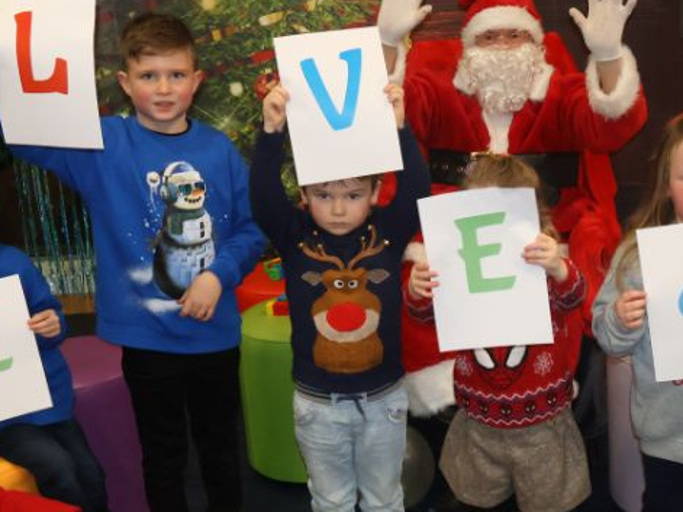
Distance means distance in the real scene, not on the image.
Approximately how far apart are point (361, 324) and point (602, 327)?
0.52m

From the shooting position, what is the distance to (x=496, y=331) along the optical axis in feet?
8.11

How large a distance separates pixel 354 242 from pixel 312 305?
166 millimetres

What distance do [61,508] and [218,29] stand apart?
3.11 meters

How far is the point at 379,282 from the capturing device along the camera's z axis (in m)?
2.67

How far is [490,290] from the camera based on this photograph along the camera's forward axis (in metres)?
2.46

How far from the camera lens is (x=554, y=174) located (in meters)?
3.30

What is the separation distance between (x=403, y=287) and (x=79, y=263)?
249 centimetres

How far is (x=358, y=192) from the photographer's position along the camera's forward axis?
104 inches

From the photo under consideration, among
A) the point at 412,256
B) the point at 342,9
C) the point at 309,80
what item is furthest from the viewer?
the point at 342,9

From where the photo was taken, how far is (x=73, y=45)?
2578mm

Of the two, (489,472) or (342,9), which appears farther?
(342,9)

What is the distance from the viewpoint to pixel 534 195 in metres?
2.43

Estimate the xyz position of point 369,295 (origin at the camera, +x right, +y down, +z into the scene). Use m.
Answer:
(0.06, 0.09, 2.67)

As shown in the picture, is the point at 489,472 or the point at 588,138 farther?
the point at 588,138

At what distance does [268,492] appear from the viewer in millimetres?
3581

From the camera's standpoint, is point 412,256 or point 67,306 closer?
point 412,256

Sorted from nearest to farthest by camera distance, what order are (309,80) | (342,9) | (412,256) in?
1. (309,80)
2. (412,256)
3. (342,9)

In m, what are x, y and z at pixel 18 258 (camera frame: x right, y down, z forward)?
(-0.75, 0.01, 2.86)

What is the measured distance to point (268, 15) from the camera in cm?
458

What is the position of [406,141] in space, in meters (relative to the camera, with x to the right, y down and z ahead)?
(0.14, -0.25, 2.63)

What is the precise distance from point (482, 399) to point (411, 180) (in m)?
0.50

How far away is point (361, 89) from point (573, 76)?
1.02 meters
